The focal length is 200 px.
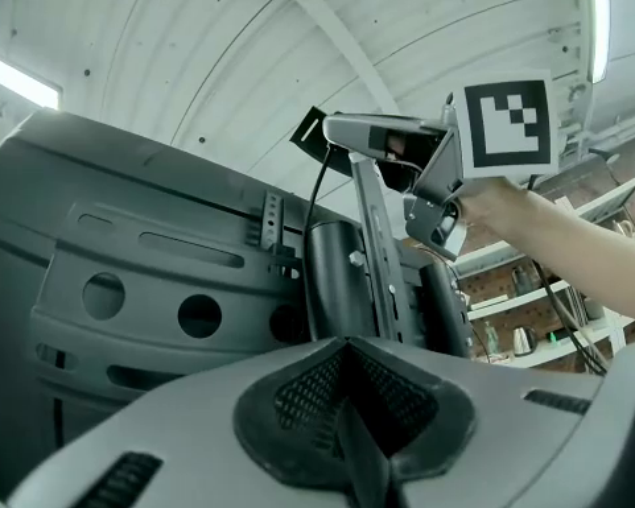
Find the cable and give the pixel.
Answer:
(316, 189)

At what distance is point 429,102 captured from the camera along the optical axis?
1165 millimetres

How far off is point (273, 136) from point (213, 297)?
5.691 feet

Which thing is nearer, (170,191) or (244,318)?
(244,318)

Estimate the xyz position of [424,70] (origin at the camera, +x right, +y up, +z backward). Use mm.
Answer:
(715, 1294, -954)

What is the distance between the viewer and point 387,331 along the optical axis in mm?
218

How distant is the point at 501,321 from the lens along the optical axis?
1409 millimetres

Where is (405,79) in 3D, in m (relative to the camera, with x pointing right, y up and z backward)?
(0.599, 1.248, -1.042)

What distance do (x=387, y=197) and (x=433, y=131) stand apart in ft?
7.537

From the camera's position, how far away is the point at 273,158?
68.23 inches

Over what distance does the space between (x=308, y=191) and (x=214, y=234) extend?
6.624 feet

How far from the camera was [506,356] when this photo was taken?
3.279 feet

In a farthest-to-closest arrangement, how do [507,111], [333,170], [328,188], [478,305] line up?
[328,188] → [333,170] → [478,305] → [507,111]

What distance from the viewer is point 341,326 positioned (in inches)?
5.57

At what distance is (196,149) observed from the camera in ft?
5.107

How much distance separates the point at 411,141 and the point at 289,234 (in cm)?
24.6

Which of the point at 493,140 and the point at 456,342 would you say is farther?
the point at 456,342

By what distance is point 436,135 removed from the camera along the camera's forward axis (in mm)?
107
